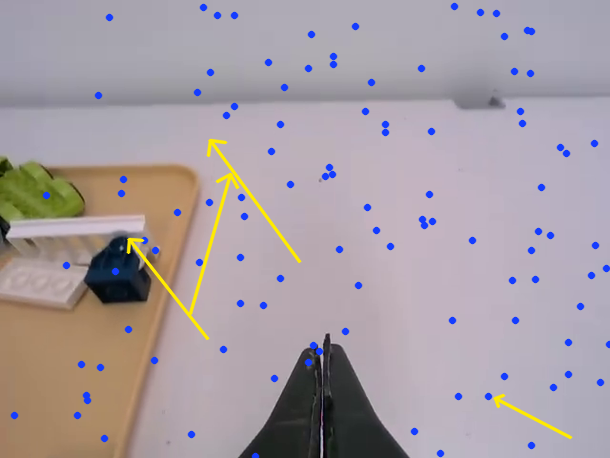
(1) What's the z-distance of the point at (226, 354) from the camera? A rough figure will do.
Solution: Around 25 cm.
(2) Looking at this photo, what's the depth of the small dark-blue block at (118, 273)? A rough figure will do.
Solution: 25 cm or so.
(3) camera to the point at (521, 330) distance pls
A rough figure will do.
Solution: Maybe 26 cm.
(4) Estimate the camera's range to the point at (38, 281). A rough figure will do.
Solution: The point at (38, 281) sits about 27 cm away.
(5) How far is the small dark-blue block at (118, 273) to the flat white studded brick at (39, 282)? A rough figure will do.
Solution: Best guess: 7 cm.
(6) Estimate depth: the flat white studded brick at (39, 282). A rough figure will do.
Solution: I'd say 27 cm.
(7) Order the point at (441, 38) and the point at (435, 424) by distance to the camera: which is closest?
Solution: Closer: the point at (435, 424)
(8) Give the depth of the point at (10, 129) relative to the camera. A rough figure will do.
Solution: Depth: 45 cm.
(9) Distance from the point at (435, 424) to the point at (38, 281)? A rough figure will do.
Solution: They're about 29 cm apart.
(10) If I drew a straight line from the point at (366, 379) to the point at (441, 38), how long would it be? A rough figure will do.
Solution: About 44 cm apart.
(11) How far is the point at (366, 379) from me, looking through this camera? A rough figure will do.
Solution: About 24 cm from the camera.
